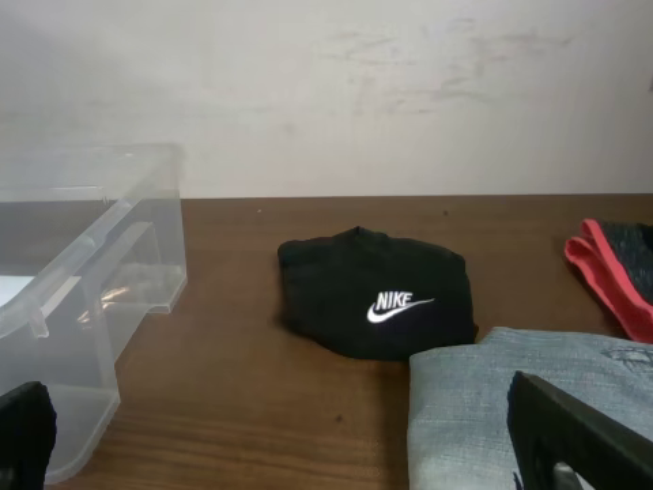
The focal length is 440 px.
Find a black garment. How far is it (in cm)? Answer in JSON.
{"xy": [373, 286], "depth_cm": 36.7}
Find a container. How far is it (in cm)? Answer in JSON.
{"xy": [8, 253], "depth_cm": 46.7}
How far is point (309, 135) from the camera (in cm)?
57.2
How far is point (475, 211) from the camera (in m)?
0.547
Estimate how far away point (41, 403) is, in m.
0.088
